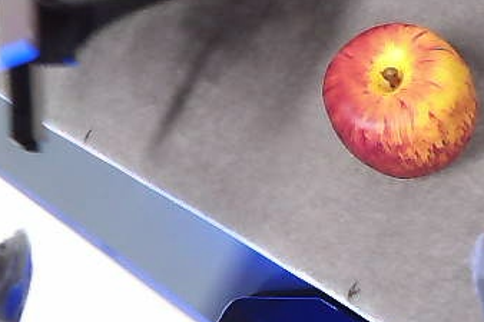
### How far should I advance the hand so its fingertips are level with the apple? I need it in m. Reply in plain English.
The forward offset of the apple from the gripper's fingertips along the approach axis is 0.159 metres.

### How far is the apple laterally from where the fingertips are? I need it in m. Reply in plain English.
The TCP must translate sideways to align with the apple, by 0.064 metres to the right.

